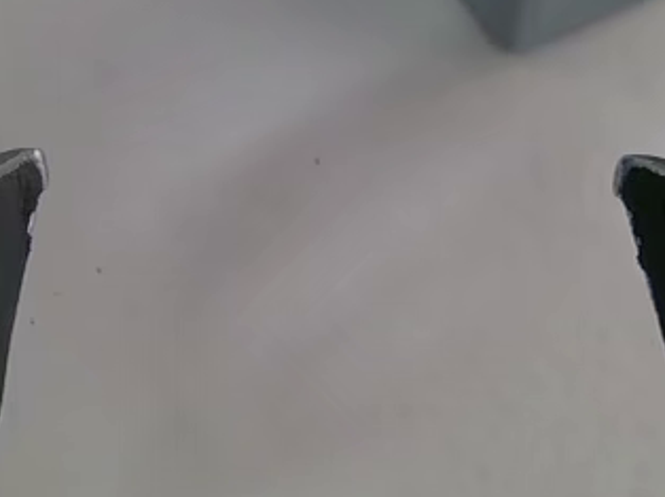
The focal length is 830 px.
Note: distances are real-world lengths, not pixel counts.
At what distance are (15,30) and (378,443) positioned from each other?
5.48 inches

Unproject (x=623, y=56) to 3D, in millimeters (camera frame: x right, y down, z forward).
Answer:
(63, -42, 182)

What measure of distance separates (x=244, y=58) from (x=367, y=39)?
29 mm

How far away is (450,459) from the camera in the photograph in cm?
15.5

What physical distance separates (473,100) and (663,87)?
0.128 ft

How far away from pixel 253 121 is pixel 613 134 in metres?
0.076

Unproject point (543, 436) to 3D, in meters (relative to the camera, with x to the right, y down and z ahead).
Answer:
(0.036, 0.032, 0.155)

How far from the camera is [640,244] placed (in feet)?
0.341

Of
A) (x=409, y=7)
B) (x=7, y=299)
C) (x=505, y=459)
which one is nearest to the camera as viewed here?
(x=7, y=299)

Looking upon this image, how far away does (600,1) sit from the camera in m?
0.177

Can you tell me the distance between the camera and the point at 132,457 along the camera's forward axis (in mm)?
161

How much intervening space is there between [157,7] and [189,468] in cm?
11.3

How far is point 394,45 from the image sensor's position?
190 mm

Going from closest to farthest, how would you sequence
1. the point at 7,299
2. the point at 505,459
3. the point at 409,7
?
the point at 7,299 → the point at 505,459 → the point at 409,7

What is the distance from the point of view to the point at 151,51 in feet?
0.651

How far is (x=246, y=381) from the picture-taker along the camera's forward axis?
0.164 metres

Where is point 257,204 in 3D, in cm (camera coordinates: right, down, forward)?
(-1.6, -1.0, 17.8)

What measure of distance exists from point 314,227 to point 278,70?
0.042m

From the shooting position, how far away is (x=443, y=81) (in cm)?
18.5

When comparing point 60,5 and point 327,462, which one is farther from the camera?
point 60,5

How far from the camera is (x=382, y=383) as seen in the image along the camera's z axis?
161 millimetres

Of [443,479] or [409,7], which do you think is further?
[409,7]

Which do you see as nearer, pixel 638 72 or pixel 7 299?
pixel 7 299
